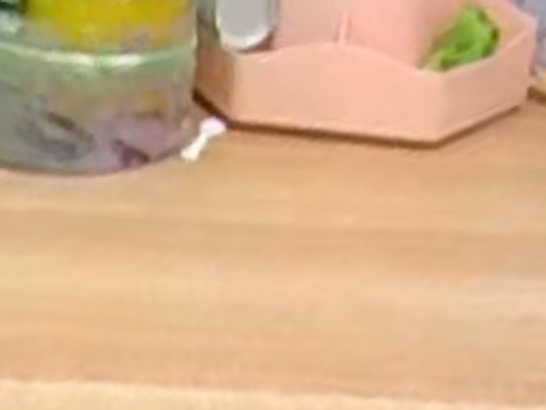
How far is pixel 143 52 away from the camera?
689 mm

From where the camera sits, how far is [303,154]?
736 mm

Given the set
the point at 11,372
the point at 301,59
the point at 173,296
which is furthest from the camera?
the point at 301,59

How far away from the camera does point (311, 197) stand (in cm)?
68.5

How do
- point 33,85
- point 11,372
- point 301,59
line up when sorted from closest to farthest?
point 11,372
point 33,85
point 301,59

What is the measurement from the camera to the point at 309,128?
760 mm

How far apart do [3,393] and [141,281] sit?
105mm

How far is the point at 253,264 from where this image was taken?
61.2 centimetres

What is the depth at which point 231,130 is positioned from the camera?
759 mm

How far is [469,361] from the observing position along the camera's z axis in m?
0.545

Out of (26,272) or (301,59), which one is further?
(301,59)

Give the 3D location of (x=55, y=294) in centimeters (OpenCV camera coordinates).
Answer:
(-8.4, 3.4, 58.1)

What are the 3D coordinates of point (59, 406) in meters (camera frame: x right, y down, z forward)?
(-0.070, 0.066, 0.496)

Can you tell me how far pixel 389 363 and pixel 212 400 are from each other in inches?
2.84

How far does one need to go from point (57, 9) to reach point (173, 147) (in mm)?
86

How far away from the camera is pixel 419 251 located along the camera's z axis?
63.1 cm

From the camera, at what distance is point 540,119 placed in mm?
792

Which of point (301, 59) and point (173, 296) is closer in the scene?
point (173, 296)

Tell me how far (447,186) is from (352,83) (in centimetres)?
7.5

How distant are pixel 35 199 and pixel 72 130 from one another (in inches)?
1.43

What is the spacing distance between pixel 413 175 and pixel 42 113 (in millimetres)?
177

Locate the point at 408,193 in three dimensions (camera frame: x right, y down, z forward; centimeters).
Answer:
(6.3, -0.5, 69.8)
